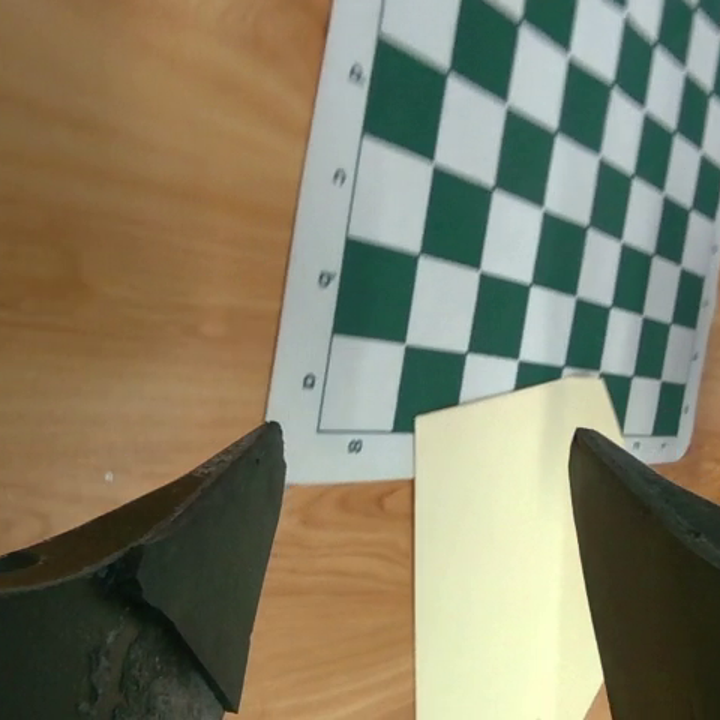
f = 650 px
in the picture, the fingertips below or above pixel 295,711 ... above
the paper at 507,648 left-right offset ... 42 mm to the right
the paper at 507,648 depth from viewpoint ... 351 mm
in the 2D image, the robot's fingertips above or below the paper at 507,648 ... above
